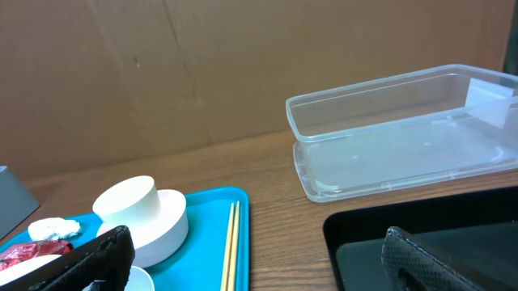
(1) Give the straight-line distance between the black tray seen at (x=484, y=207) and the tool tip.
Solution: 30.8 centimetres
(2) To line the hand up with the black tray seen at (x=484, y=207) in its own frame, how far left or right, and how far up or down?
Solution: right 24.3 centimetres, down 10.6 centimetres
